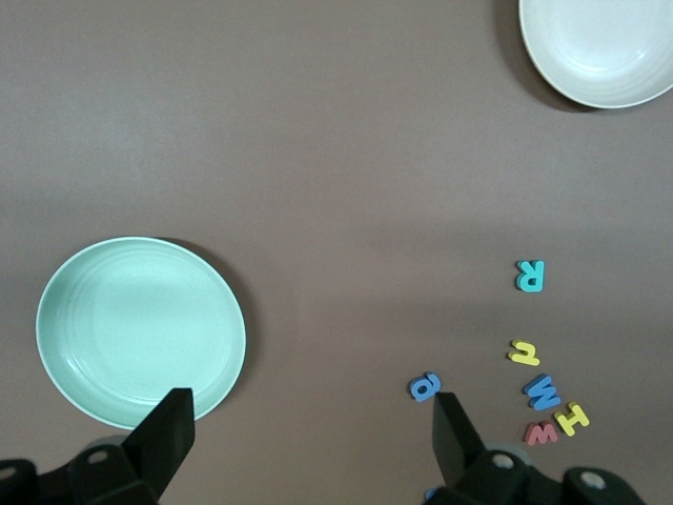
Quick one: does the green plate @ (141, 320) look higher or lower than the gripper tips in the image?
Higher
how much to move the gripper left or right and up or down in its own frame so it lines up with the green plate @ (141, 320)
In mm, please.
Left 192 mm, then down 24 mm
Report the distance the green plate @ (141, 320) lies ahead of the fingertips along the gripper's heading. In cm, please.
About 24.7 cm
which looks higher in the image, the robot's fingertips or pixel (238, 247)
Pixel (238, 247)
